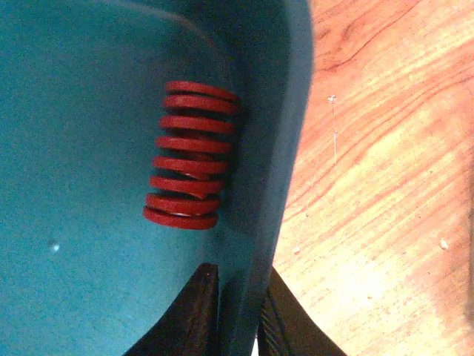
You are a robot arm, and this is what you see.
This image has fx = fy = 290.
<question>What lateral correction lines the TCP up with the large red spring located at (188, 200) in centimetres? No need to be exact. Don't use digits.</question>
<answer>two centimetres left</answer>
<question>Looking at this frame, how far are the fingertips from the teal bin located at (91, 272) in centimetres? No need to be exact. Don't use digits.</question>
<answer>eight centimetres</answer>
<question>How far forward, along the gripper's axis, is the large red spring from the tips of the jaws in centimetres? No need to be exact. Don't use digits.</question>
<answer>two centimetres</answer>
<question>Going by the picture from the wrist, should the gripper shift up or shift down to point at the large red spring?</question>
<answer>up</answer>
